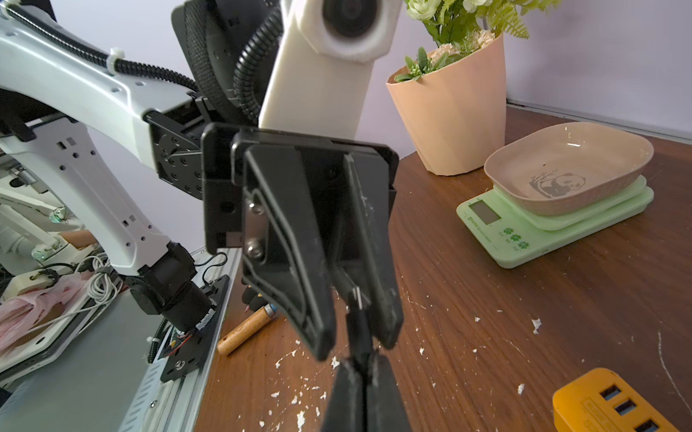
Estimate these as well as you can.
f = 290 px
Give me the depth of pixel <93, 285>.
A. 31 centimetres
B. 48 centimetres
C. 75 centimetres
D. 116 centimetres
C
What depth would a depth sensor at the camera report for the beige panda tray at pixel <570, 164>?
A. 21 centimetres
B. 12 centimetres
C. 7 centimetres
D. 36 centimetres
D
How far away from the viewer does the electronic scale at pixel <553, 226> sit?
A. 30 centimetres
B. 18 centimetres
A
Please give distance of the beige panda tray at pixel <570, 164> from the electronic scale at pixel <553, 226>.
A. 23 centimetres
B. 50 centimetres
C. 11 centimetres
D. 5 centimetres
C
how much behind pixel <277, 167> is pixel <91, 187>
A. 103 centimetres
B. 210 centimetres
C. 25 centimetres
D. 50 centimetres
C
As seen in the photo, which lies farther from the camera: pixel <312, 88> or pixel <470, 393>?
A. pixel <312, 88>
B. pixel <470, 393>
B
